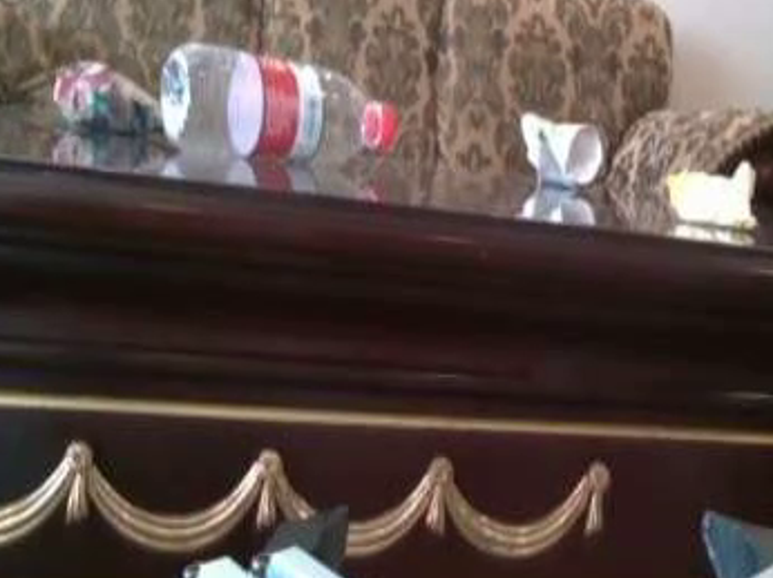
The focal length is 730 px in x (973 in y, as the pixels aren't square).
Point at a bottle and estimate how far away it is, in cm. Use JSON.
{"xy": [233, 106], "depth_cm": 60.3}
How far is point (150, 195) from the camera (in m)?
0.40
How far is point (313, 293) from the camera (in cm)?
43.4
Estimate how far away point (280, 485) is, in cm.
46.3
